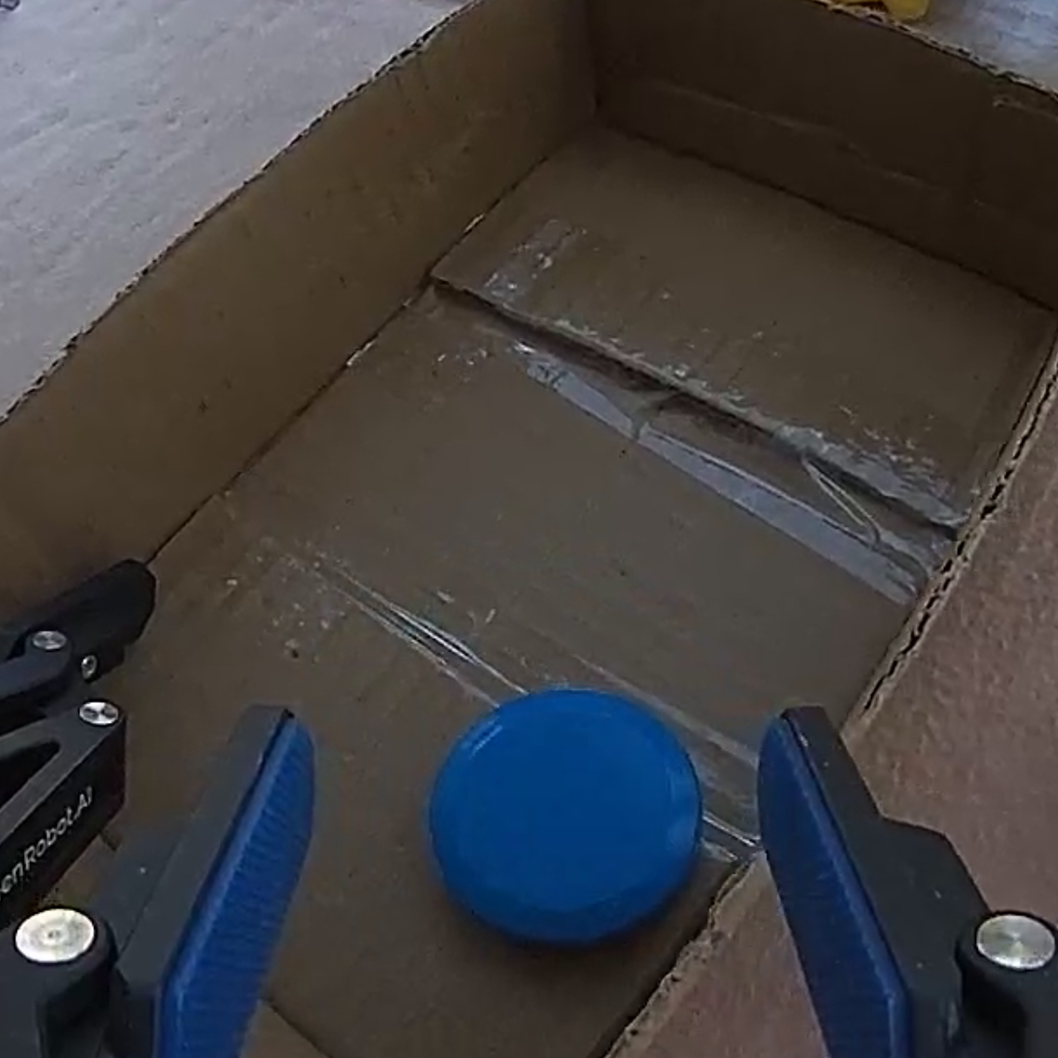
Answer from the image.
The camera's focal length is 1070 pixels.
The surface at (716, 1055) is 0.00 metres above the table.
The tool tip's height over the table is 0.08 metres.
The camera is 0.21 metres above the table.
